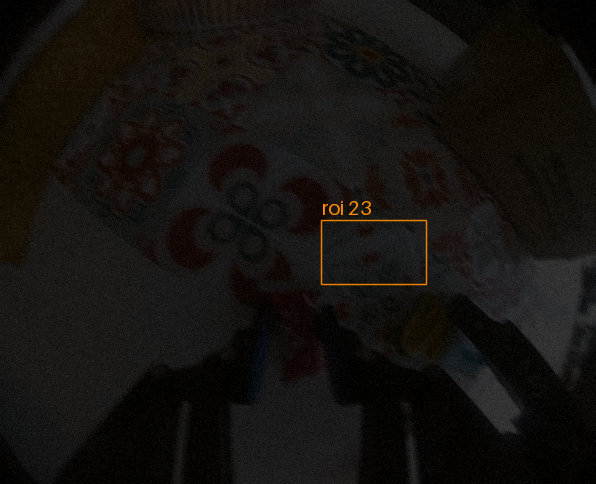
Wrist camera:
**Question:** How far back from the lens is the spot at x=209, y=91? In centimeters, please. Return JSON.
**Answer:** {"result_cm": 12.6}

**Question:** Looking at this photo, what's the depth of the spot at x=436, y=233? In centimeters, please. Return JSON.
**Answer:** {"result_cm": 15.0}

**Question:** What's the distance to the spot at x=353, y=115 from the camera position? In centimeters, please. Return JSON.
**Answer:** {"result_cm": 14.3}

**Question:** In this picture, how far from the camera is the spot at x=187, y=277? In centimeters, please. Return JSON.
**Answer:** {"result_cm": 12.2}

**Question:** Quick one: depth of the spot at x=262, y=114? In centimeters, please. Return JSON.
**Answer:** {"result_cm": 13.2}

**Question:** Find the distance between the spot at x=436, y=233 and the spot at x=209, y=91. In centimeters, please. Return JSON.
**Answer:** {"result_cm": 19.9}

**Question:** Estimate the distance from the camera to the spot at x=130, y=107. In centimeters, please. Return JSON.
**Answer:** {"result_cm": 11.5}

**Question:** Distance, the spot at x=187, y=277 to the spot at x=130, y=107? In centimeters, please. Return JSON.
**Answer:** {"result_cm": 14.3}

